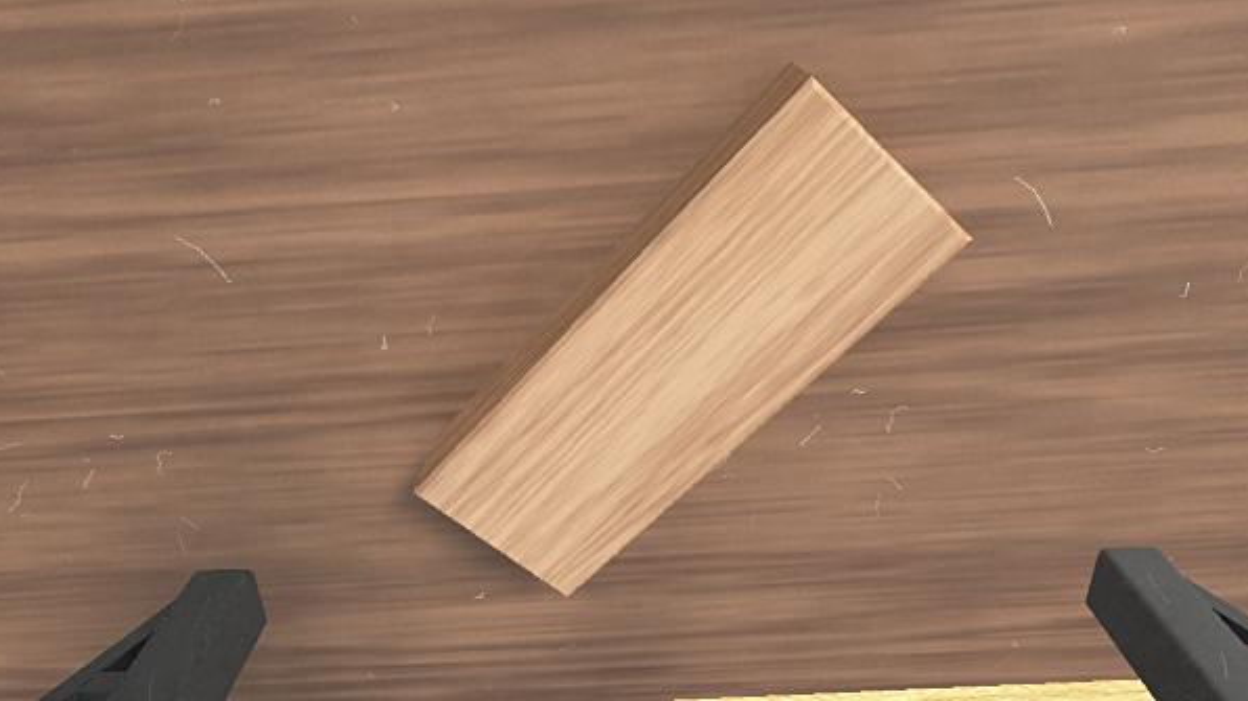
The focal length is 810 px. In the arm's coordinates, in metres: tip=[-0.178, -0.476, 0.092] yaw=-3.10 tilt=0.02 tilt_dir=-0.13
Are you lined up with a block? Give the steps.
Block: at (689, 333)
Going straight down, the gripper lands at: (659, 333)
Error right in the image ~ 0.006 m
Error up in the image ~ 0.000 m
Image right, in the arm's axes = (cos(yaw), sin(yaw)) = (cos(-3.10), sin(-3.10)) = (-0.999, -0.042)
Image up, in the arm's axes = (-sin(yaw), cos(yaw)) = (0.042, -0.999)
Move = error right * image right + error up * image up = 0.006 * (-0.999, -0.042) + 0.000 * (0.042, -0.999) = (-0.006, 0.000) m
Goal = tip + move = (-0.178, -0.476) + (-0.006, 0.000) = (-0.184, -0.476) m
Length of the move = sqrt((-0.006)**2 + 0.000**2) = 0.006 m
Lined up (within 0.02 m)? 0.006 < 0.02, so yes
